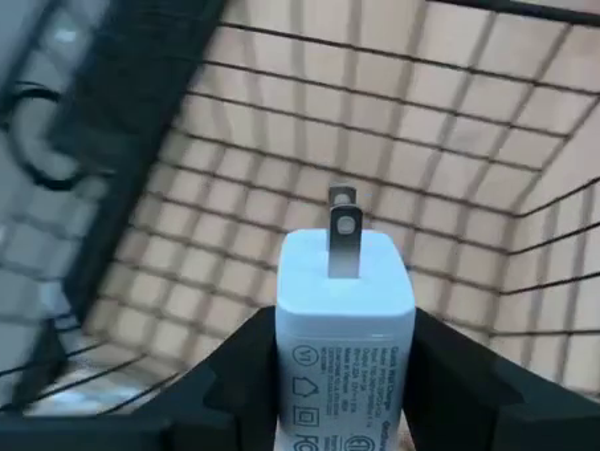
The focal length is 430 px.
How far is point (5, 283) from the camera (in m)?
0.307
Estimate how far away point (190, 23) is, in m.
0.337
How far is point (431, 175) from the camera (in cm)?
28.5
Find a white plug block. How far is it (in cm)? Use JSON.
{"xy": [343, 330], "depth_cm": 7.9}
